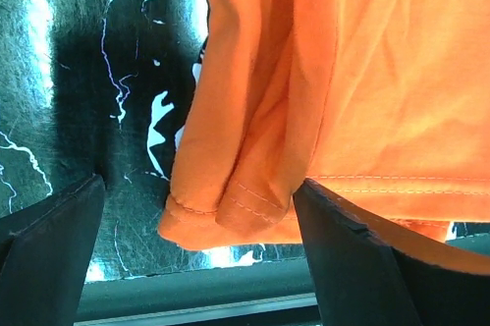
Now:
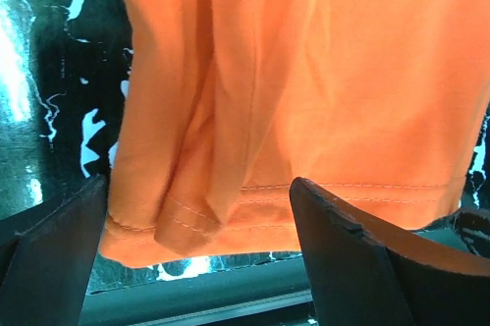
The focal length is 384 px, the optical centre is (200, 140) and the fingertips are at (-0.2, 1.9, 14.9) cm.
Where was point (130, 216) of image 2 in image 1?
[193, 198]
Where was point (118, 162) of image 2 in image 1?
[184, 145]
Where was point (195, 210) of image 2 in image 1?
[259, 194]
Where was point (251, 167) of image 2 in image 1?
[320, 156]
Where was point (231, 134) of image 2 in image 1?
[304, 118]
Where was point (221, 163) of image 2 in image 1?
[290, 148]
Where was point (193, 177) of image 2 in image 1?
[259, 161]
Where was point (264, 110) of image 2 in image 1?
[338, 96]
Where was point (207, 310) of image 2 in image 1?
[258, 300]
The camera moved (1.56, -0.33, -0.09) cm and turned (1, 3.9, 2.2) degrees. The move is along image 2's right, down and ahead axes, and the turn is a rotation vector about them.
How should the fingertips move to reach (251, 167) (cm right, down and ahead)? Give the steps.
Match in image 1: (320, 156)
Lens distortion: small
With the camera's turn undone = (320, 156) rotated by (-1, -3.9, -2.2) degrees = (293, 158)
Shift in x = 293 - 251 = 42 px
Pixels from centre = 293 - 200 = 93 px
Depth = (focal length · move right - pixels from centre · move ahead) / shift = (384 · 1.56 - 93 · (-0.09)) / 42 = (599.04 - (-8.37)) / 42 = 607.41 / 42 = 14.5 cm
Right of the camera = (x - centre x) · depth / focal length = (251 - 200) · 14.5 / 384 = 1.9 cm
Down from the camera = (y - centre y) · depth / focal length = (167 - 140) · 14.5 / 384 = 1.0 cm
From the fingertips = (right, down, depth) - fingertips = (1.9, 1.0, 14.5) - (-0.2, 1.9, 14.9) = (2.1, -0.9, -0.4) cm
Between the fingers? maybe
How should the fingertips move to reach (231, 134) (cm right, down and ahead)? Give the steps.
Match in image 1: (304, 118)
Lens distortion: small
With the camera's turn undone = (304, 118) rotated by (-1, -3.9, -2.2) degrees = (276, 122)
Shift in x = 276 - 231 = 45 px
Pixels from centre = 276 - 200 = 76 px
Depth = (focal length · move right - pixels from centre · move ahead) / shift = (384 · 1.56 - 76 · (-0.09)) / 45 = (599.04 - (-6.84)) / 45 = 605.88 / 45 = 13.5 cm
Right of the camera = (x - centre x) · depth / focal length = (231 - 200) · 13.5 / 384 = 1.1 cm
Down from the camera = (y - centre y) · depth / focal length = (134 - 140) · 13.5 / 384 = -0.2 cm
From the fingertips = (right, down, depth) - fingertips = (1.1, -0.2, 13.5) - (-0.2, 1.9, 14.9) = (1.3, -2.1, -1.4) cm
Between the fingers? no
